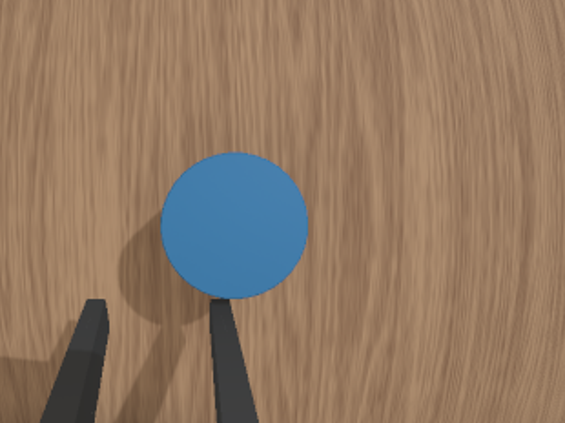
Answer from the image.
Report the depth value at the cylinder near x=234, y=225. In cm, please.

Looks like 13.1 centimeters.

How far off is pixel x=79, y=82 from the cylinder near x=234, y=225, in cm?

~10.3 centimeters

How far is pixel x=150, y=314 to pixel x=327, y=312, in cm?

Around 7.7 centimeters.

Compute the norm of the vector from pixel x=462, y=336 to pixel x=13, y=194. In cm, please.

Straight line: 22.4 centimeters.

